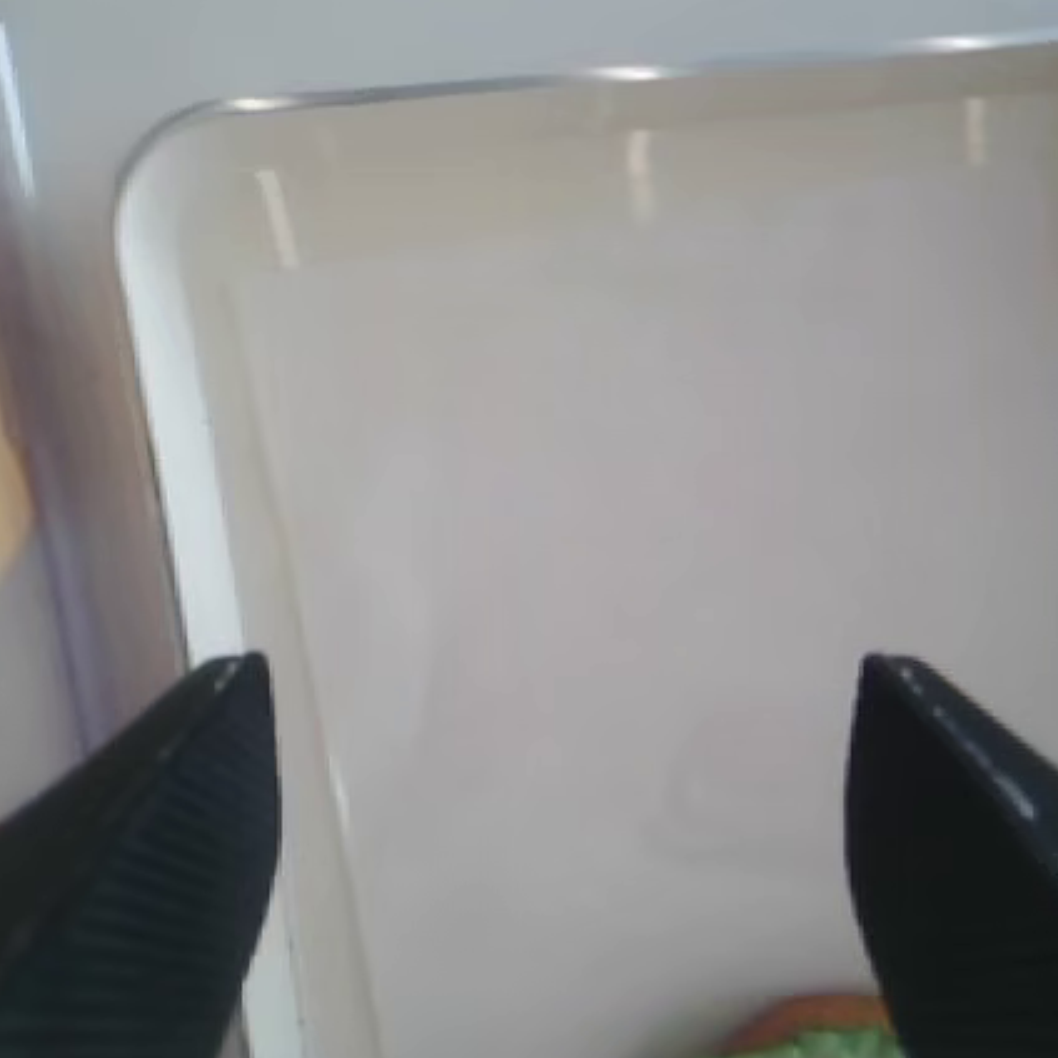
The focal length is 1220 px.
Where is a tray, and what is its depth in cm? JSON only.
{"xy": [600, 402], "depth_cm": 29.6}
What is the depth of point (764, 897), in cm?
31.4
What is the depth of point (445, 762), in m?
0.301
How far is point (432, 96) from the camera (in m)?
0.278
